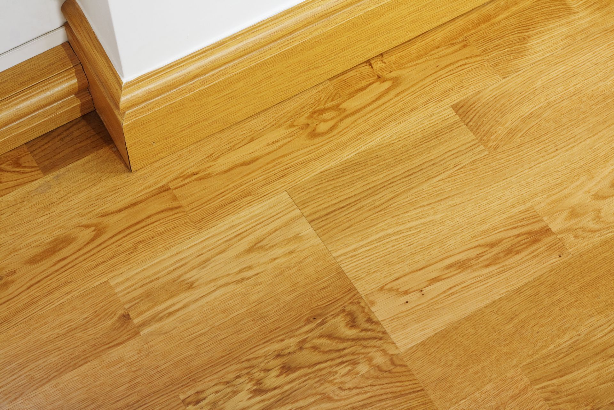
the laminate plank @ (331, 132) - width = 6.7 cm
length estimate for the laminate plank @ (331, 132) = 39.0 cm
